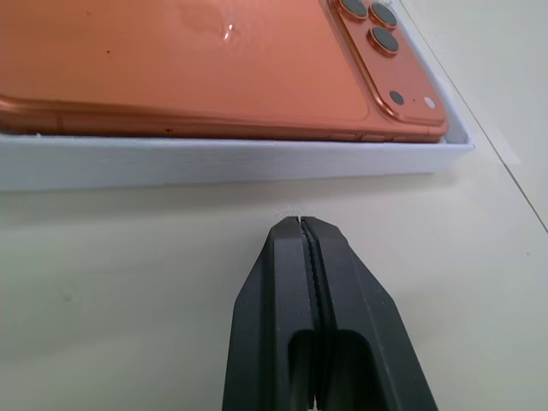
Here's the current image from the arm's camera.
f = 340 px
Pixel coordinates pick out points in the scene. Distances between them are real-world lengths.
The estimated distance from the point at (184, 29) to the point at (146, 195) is 54 millimetres.
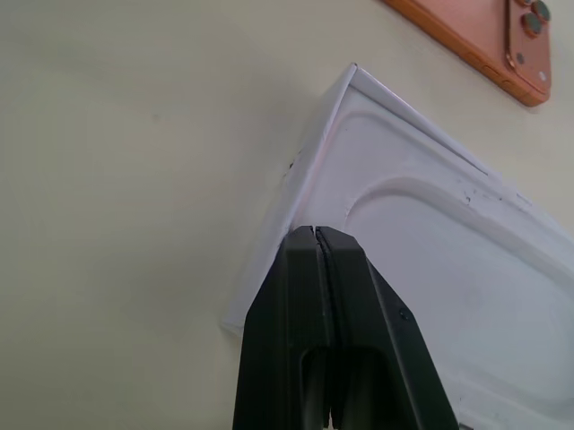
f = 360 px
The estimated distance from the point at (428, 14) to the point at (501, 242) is 117 millimetres.
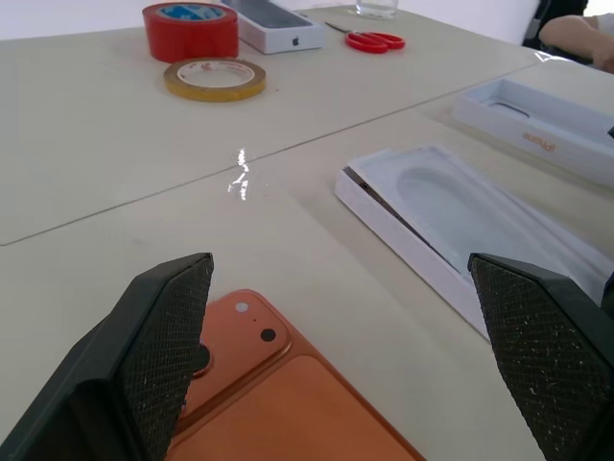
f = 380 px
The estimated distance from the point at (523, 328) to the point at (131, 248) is 204 millimetres.
